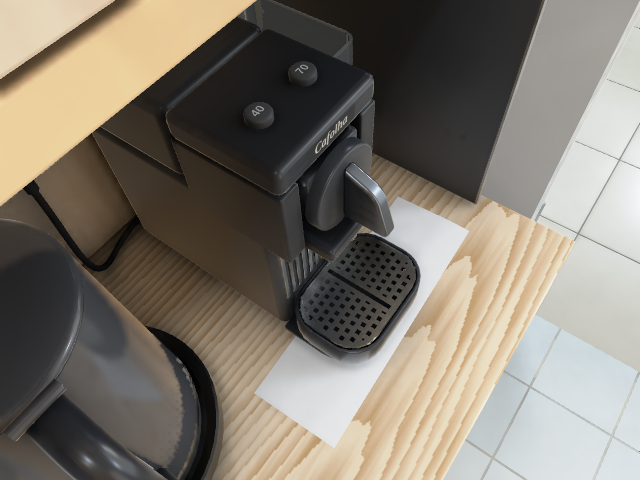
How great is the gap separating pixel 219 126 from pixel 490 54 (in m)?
0.232

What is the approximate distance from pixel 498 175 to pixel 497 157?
0.142 feet

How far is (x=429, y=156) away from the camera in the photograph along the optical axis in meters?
0.556

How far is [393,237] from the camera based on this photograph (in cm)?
54.8

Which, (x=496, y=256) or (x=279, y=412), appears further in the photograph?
(x=496, y=256)

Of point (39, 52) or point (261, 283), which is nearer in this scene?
point (39, 52)

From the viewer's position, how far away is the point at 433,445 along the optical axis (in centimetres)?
44.0

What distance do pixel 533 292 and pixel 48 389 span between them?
41.7 centimetres

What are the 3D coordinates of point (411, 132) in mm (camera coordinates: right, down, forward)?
(92, -108, 546)

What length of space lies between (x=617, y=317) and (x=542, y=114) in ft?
2.651

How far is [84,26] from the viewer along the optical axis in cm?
9.9

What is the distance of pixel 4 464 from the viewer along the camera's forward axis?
0.254 m

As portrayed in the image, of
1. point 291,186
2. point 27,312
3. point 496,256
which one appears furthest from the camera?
point 496,256

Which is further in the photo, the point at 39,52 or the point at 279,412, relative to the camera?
the point at 279,412

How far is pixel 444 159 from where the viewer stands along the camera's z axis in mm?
546

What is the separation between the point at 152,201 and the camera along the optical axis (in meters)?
0.472

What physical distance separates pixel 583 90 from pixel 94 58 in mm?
814

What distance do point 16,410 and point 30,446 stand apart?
3.0cm

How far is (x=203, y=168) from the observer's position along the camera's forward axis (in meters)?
0.354

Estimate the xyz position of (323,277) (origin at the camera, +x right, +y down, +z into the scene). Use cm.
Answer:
(0.3, 3.3, 47.9)

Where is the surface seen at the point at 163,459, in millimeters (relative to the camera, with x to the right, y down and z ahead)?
(-106, 149, 371)

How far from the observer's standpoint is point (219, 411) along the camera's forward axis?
0.442m

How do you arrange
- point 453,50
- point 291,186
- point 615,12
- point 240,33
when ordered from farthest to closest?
point 615,12 > point 453,50 > point 240,33 > point 291,186
